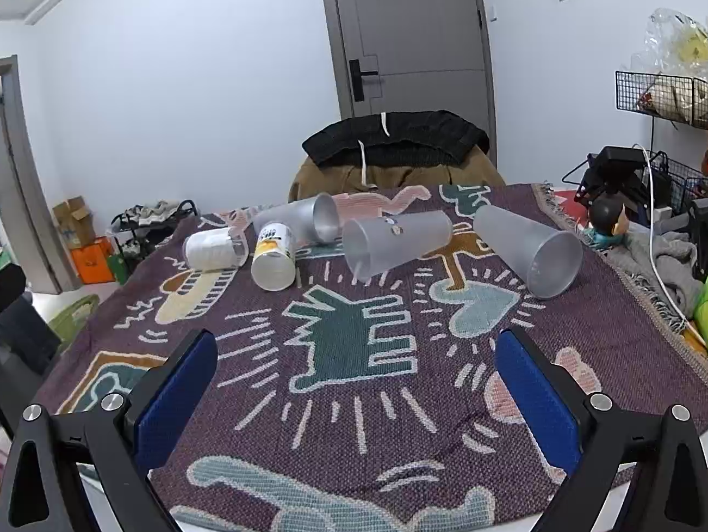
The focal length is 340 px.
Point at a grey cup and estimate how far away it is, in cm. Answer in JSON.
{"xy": [304, 216], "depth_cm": 54.4}
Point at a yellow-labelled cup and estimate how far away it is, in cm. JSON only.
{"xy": [273, 255], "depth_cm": 44.5}
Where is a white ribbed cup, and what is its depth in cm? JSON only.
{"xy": [213, 248], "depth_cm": 51.5}
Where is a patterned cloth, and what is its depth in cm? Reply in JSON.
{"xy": [350, 349], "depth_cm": 34.2}
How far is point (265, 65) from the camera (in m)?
1.658
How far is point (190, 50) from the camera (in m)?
1.588
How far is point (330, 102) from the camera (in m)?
1.756
